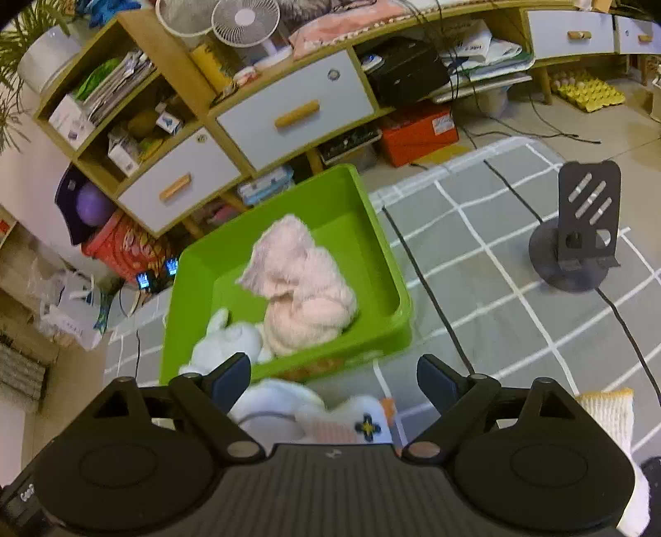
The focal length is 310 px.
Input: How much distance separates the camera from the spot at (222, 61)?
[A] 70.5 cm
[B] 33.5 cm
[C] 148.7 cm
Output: A
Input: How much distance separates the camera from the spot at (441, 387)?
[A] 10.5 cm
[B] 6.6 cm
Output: A
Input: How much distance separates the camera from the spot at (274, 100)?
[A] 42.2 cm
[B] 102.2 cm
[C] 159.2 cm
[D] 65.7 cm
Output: D
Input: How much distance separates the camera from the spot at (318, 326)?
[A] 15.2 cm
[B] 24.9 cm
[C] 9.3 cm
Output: B
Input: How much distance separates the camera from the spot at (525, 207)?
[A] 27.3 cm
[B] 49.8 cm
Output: A
